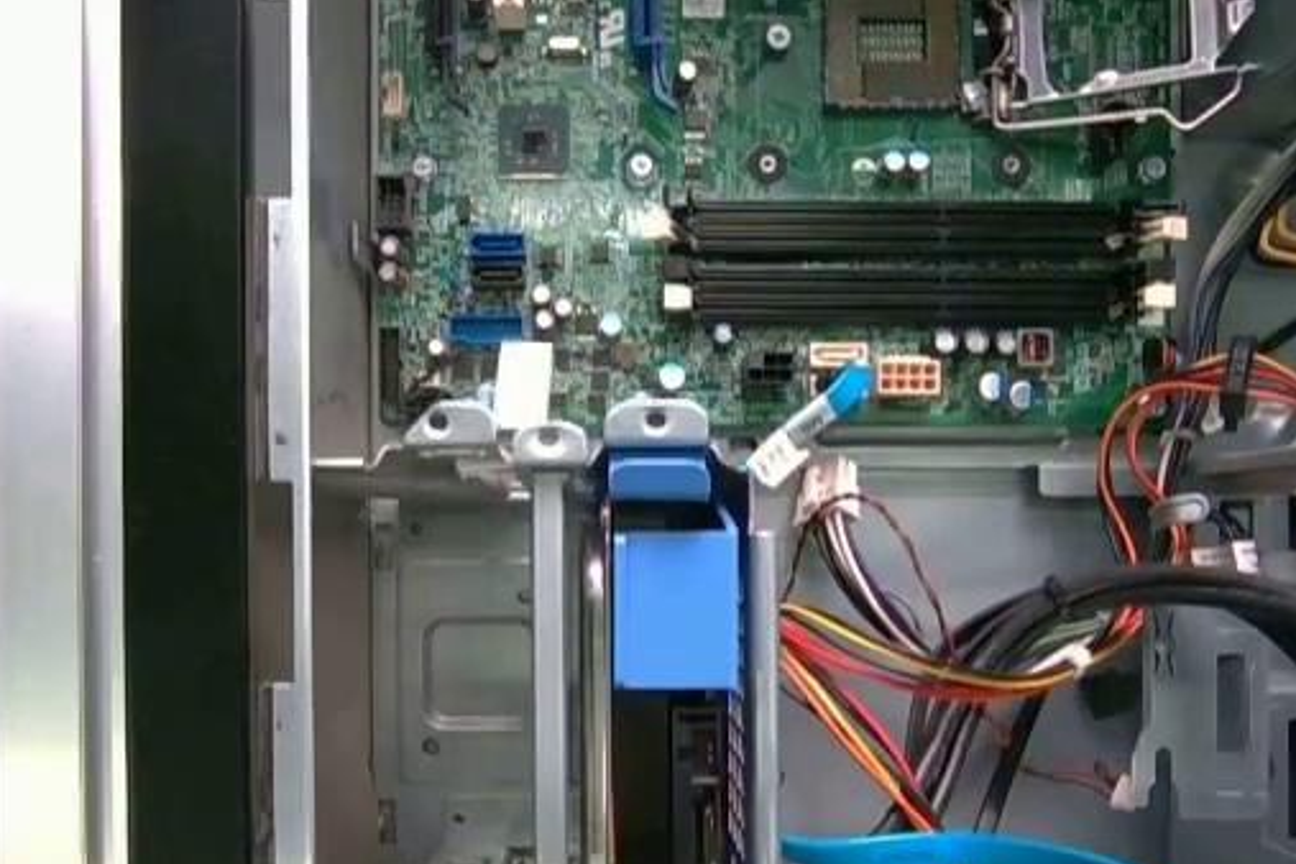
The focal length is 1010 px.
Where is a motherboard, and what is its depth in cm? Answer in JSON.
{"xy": [691, 149], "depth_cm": 31.1}
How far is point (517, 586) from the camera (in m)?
0.326
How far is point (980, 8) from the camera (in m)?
0.311
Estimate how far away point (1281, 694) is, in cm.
31.9
